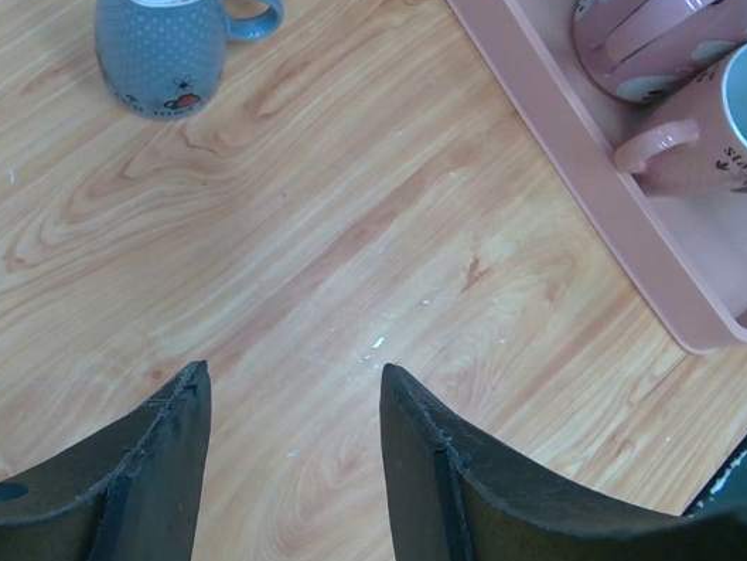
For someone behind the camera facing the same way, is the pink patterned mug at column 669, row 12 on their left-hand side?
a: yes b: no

b

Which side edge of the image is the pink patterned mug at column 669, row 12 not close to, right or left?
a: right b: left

b

